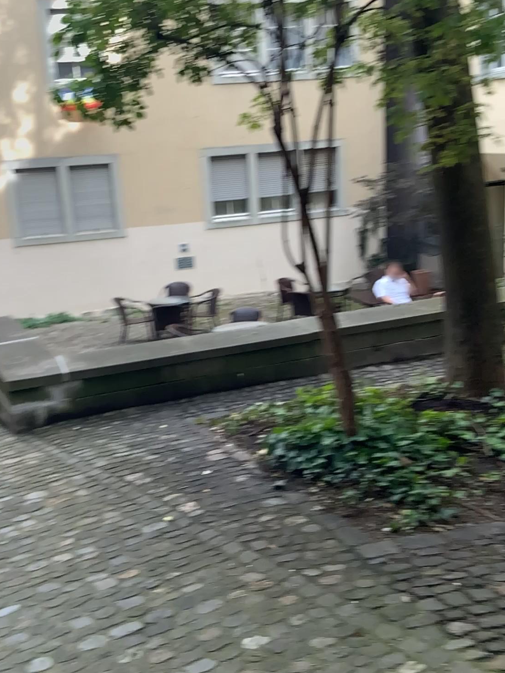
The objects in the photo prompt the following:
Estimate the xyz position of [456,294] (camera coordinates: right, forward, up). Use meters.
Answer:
(1.29, 4.67, 0.27)

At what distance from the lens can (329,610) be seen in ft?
8.87

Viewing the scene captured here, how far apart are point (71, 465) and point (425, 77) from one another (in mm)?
3047

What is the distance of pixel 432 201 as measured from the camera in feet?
15.3

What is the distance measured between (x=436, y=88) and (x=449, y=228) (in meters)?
0.95

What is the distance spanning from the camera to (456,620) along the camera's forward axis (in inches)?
102

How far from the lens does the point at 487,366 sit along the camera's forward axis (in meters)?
4.84

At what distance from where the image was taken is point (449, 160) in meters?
4.49

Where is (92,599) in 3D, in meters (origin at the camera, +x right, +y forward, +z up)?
(-0.63, 2.90, -1.03)

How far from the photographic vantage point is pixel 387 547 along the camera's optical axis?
3.16 meters

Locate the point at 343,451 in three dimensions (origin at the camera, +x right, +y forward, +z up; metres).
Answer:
(0.49, 4.04, -0.63)

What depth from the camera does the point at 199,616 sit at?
8.94ft

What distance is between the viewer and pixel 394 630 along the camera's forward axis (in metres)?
2.55

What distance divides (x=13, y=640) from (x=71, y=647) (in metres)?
0.24

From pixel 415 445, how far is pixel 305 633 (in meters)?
1.73

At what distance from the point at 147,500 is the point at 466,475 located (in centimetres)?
165

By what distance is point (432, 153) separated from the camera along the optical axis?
4.50 m
